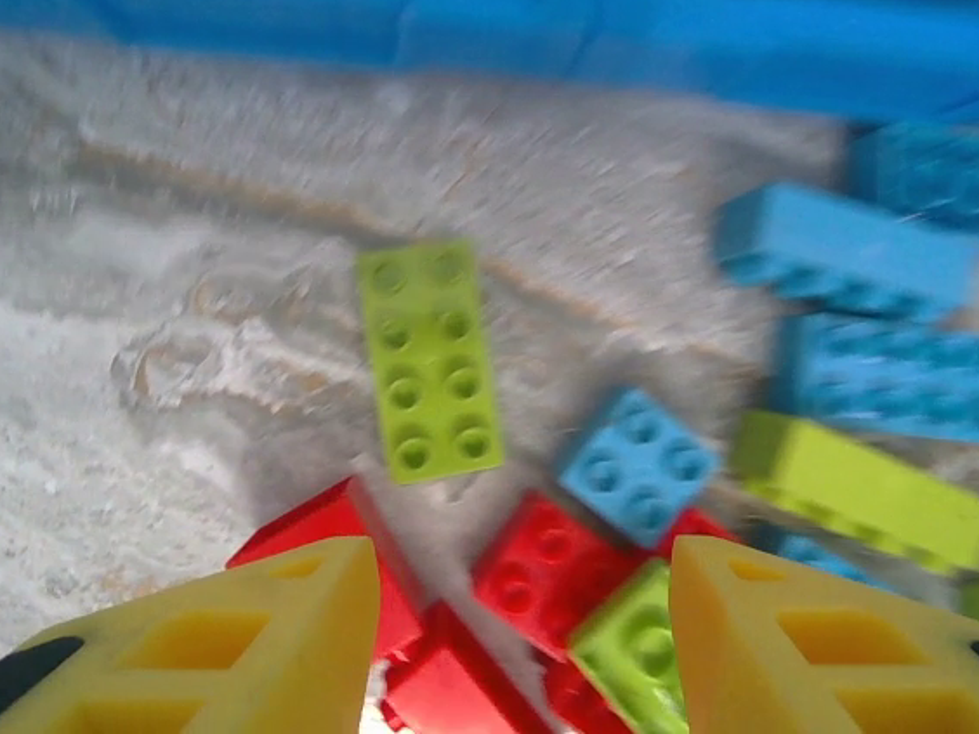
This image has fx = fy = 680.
To push the lime green brick @ [622, 648] away from the lime green lego @ [422, 301], which side of the lime green brick @ [622, 648] does my hand go on, left or right, from the camera's view?
left
If the light blue brick @ [637, 465] and the lime green lego @ [422, 301] were both pushed rightward across the camera's view, which of the light blue brick @ [637, 465] or the lime green lego @ [422, 301] would be in the lead?
the light blue brick
Would turning the camera right swing it toward or away from the light blue brick @ [637, 465]?
toward
If detections are sorted by top-left-origin y in ascending order, which comes first, the lime green lego @ [422, 301] or the lime green brick @ [622, 648]?
the lime green lego
